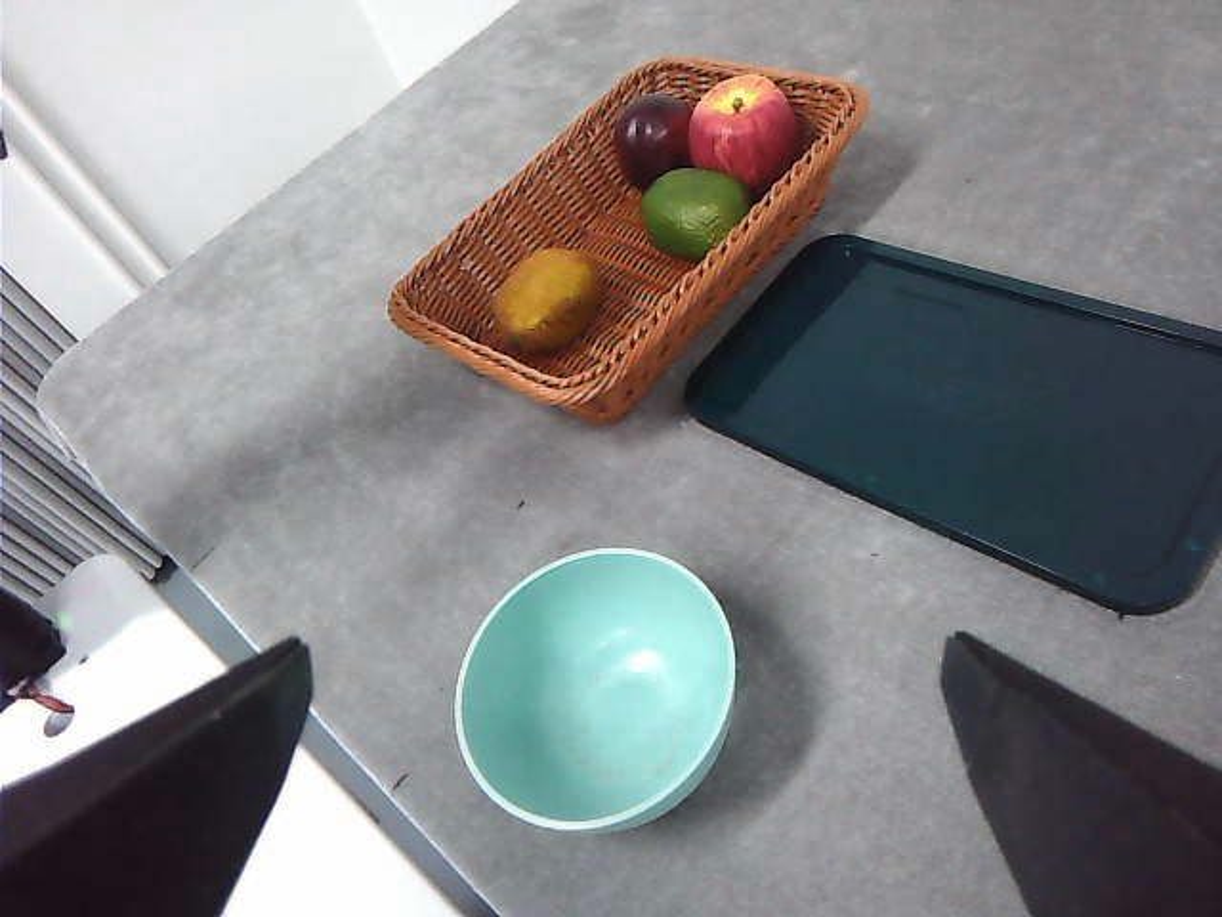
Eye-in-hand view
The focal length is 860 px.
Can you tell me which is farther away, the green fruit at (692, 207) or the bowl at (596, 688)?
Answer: The green fruit lies farther out.
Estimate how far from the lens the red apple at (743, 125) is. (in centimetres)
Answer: Approximately 52.8 centimetres.
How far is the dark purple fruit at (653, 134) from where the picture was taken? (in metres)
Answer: It's about 0.563 metres away.
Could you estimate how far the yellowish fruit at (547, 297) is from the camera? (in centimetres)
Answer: The depth is 51.5 centimetres.
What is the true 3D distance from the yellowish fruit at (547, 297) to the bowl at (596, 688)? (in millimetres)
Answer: Roughly 236 millimetres.
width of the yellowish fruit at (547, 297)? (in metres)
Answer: It measures about 0.070 metres.
